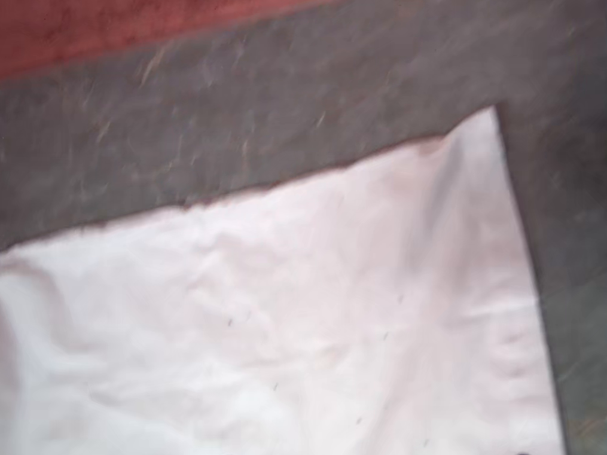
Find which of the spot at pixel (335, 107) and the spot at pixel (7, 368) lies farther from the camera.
spot at pixel (7, 368)
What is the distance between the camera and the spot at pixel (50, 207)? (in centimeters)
42.3
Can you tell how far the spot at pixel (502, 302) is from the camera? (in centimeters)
21.6
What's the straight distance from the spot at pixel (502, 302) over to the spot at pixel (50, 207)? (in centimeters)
40.8
